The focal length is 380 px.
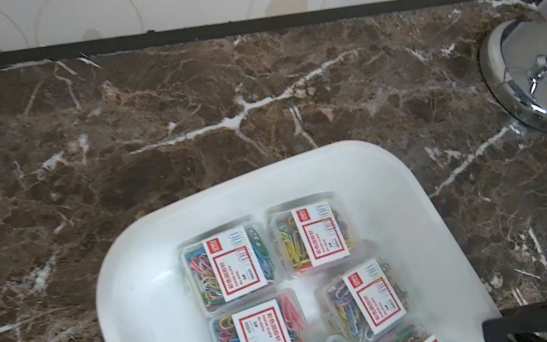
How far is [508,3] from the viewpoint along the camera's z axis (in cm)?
60.1

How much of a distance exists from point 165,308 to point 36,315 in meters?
0.091

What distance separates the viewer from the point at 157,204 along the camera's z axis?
1.029 feet

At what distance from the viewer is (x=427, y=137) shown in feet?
1.448

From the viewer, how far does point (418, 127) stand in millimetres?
444

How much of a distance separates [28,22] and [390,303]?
39.0cm

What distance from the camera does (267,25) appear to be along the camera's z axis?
45.2 cm

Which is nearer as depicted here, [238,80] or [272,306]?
[272,306]

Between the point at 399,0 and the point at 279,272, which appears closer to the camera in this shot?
the point at 279,272

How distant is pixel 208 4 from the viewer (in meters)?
0.433

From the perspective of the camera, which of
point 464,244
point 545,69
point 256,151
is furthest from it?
point 545,69

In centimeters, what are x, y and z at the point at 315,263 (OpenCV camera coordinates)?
(3.2, 6.9, 30.1)

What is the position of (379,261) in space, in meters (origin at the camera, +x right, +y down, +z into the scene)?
(0.087, 0.073, 0.326)

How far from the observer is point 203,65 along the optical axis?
0.393 metres

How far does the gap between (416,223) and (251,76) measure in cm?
20.6

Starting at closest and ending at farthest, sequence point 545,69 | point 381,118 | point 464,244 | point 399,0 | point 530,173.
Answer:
point 464,244, point 381,118, point 530,173, point 545,69, point 399,0

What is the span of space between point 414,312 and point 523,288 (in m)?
0.145

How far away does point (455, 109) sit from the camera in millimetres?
474

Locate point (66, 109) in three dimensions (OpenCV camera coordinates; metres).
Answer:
(-0.180, -0.049, 0.326)

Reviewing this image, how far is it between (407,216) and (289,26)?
24.3 cm

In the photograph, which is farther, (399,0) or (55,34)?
(399,0)

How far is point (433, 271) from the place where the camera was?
31.2cm

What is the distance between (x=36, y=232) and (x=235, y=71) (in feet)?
0.766
